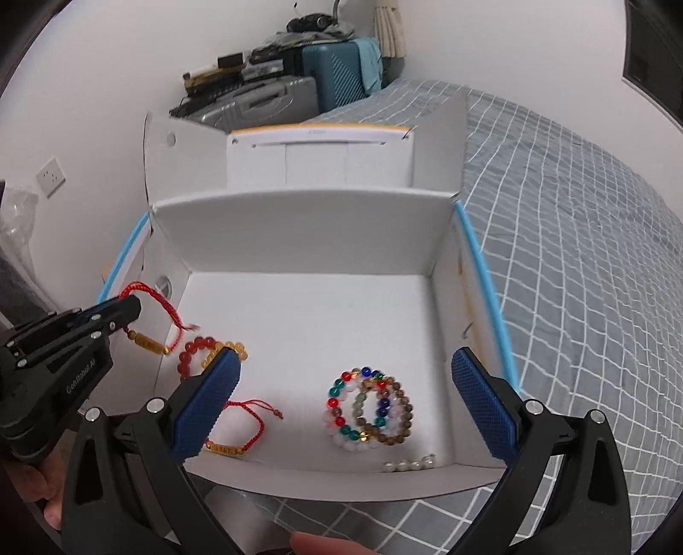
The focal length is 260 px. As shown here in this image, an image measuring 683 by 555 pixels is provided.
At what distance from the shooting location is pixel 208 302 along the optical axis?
0.295 m

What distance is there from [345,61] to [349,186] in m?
0.840

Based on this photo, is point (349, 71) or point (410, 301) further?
point (349, 71)

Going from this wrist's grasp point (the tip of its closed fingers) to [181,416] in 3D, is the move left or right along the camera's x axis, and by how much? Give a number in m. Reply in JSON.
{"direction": "left", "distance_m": 0.051}

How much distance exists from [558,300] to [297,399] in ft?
1.172

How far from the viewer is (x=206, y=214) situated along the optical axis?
0.245m

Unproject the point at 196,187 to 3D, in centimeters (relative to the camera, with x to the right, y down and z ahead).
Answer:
(-22.5, -13.3, 32.4)

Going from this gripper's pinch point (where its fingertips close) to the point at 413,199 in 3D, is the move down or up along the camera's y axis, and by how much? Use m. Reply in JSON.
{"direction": "up", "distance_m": 0.109}

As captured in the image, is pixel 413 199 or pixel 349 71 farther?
pixel 349 71

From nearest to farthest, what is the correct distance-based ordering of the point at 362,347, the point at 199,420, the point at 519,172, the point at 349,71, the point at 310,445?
the point at 199,420 < the point at 310,445 < the point at 362,347 < the point at 519,172 < the point at 349,71

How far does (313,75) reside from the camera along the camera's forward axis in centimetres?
69.9

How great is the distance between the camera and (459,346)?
0.688 ft

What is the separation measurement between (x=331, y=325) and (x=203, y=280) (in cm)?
18.6

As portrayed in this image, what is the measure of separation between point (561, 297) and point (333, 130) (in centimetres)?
45.1

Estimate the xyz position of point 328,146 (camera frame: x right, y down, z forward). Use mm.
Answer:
(-36, -228, 415)

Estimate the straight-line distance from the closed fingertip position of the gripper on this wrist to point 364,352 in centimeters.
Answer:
13.5

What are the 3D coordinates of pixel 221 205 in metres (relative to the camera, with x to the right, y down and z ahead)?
(-0.129, -0.073, 0.237)

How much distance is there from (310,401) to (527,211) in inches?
19.63

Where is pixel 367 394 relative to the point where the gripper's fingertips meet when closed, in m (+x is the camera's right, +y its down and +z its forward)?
(0.016, 0.073, 0.101)

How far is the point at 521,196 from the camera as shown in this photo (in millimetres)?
454

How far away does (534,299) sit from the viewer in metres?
0.284

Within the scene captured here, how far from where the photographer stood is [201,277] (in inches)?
12.47

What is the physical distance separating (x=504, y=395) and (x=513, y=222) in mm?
418

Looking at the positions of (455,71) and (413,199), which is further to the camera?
(455,71)

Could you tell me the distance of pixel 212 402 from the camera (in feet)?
0.260

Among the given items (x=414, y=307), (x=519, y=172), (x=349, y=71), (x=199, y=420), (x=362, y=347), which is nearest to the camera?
(x=199, y=420)

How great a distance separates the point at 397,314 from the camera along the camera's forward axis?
0.933 ft
